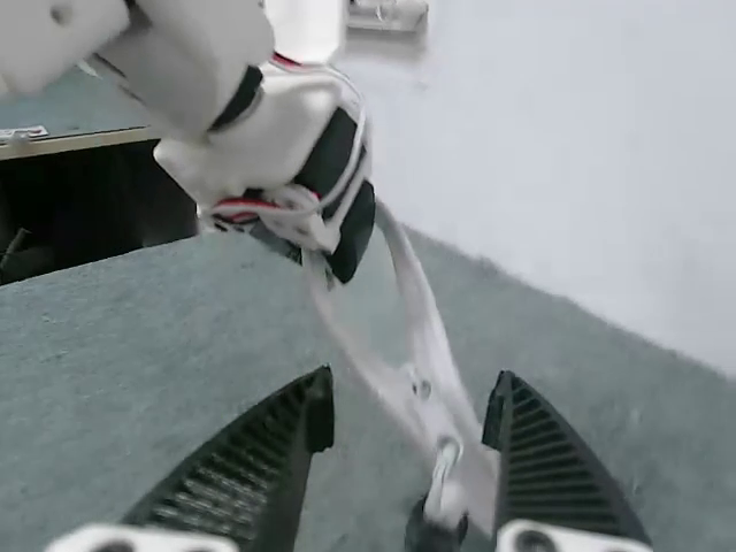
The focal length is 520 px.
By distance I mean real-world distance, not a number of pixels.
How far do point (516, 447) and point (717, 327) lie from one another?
0.431m

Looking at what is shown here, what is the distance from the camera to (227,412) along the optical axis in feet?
1.257

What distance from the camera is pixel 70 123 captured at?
109.4cm

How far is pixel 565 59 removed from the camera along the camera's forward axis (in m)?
0.478

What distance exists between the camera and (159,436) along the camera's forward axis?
365 millimetres

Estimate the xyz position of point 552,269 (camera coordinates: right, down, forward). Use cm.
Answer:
(18.2, -0.8, 54.5)

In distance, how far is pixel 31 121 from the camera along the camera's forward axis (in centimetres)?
110.2

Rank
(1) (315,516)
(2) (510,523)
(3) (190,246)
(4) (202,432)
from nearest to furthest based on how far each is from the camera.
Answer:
(2) (510,523) → (1) (315,516) → (4) (202,432) → (3) (190,246)

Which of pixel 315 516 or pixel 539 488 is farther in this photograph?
pixel 315 516

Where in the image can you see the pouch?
(421, 334)

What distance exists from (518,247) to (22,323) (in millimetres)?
488

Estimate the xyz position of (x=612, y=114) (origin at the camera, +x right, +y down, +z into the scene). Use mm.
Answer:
(205, -143, 459)

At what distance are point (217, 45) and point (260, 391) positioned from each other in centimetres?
30.5

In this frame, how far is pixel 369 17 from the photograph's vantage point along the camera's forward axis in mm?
630

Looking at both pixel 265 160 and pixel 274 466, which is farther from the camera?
pixel 265 160

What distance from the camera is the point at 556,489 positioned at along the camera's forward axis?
87mm

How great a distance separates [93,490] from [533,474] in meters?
0.332

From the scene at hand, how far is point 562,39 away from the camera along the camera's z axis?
0.476 meters
